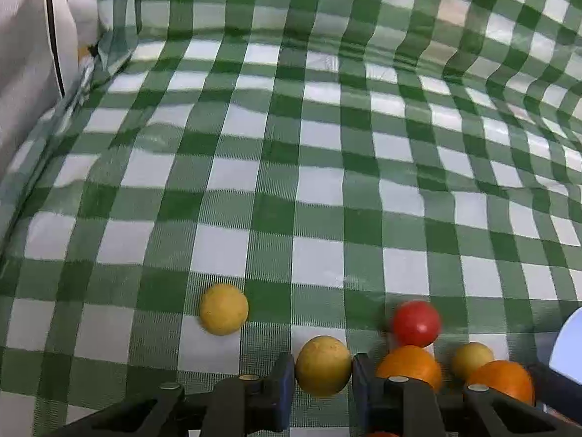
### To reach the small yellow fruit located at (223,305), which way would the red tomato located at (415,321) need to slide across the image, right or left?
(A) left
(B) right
(A) left

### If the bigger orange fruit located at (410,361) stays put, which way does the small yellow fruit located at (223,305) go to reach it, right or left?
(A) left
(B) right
(B) right

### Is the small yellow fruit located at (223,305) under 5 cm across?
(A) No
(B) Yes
(B) Yes

